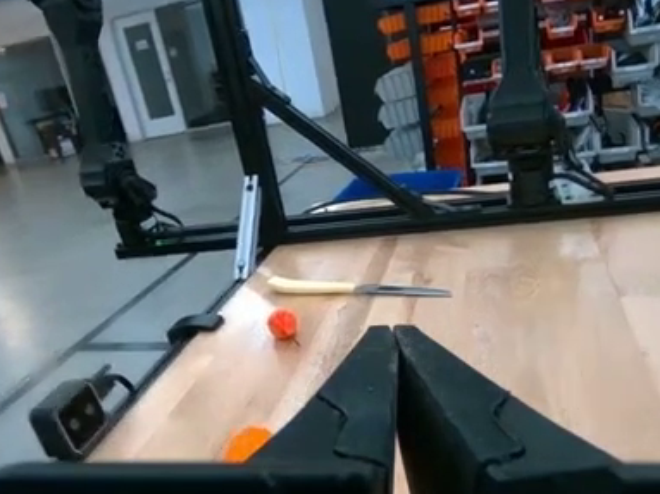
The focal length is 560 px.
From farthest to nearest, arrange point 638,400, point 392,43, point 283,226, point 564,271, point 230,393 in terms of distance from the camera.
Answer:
1. point 392,43
2. point 283,226
3. point 564,271
4. point 230,393
5. point 638,400

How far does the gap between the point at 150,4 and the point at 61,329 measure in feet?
10.49

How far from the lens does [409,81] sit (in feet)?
8.69

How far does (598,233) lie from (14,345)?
2.81 m

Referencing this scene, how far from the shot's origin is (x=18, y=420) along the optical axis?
80.24 inches

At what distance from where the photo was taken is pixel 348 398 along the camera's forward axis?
2.87 inches

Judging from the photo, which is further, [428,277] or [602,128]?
[602,128]

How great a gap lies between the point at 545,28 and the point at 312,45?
323.3cm

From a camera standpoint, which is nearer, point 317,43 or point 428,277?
point 428,277

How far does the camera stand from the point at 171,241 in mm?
873

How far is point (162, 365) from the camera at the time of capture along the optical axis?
548 millimetres

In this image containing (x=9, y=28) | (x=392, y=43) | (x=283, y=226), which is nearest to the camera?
(x=283, y=226)

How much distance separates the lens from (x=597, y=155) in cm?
215.3

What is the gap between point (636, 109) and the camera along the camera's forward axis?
2.07 m

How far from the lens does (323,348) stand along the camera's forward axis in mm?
519

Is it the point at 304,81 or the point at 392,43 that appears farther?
the point at 304,81

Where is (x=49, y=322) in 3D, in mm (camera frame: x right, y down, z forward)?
(-1453, 392, 2863)

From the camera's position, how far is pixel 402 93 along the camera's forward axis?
2.70 meters

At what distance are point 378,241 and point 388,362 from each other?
66.6 cm

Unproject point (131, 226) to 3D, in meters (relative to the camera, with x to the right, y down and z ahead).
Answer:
(-0.312, -0.032, 0.875)

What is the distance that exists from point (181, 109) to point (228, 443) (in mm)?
4968

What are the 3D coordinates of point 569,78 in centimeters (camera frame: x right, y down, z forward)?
(93.4, -65.8, 215.1)

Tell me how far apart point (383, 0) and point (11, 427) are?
2341mm
